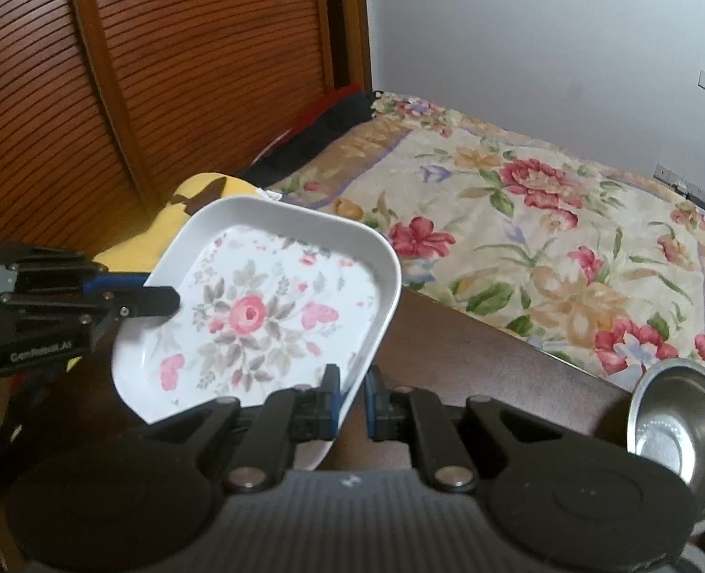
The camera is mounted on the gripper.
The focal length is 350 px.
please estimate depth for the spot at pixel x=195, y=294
Around 19.9 centimeters.
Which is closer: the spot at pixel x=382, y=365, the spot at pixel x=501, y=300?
I'd say the spot at pixel x=382, y=365.
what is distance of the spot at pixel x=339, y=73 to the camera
That's 105.8 centimeters.
